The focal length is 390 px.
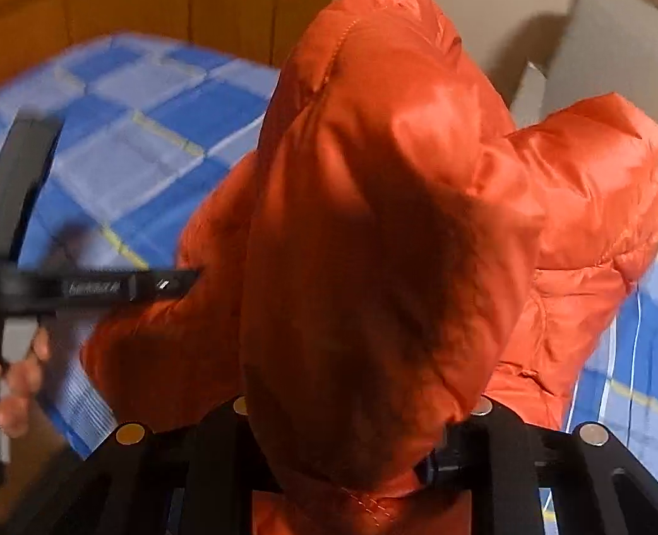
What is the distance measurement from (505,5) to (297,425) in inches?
60.53

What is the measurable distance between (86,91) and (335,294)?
726mm

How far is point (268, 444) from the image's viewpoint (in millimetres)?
76

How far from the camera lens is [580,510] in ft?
0.165

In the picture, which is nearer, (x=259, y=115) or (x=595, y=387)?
(x=595, y=387)

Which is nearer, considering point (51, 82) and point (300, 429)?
point (300, 429)

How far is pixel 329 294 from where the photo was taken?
0.218ft

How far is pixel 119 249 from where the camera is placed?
0.355 metres

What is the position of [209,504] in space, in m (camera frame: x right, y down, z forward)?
(-0.021, 0.041, 0.056)

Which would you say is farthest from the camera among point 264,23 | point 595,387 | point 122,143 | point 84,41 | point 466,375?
point 264,23

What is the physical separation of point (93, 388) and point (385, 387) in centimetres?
29.5

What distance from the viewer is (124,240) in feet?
1.190

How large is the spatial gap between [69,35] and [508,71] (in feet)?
4.788

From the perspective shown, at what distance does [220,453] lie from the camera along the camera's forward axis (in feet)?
0.225

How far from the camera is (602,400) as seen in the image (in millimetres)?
306

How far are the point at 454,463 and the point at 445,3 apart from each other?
5.227 feet

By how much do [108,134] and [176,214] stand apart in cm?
22.1

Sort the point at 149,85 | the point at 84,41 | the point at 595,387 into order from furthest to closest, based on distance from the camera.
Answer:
the point at 84,41 > the point at 149,85 > the point at 595,387

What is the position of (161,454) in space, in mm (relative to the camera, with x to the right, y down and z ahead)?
(-36, 40, 71)

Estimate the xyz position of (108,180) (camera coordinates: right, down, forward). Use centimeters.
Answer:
(-27.4, -10.1, 41.7)

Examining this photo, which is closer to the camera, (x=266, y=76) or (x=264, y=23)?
(x=266, y=76)

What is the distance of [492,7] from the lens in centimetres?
111.0

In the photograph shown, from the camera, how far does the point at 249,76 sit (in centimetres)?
60.4
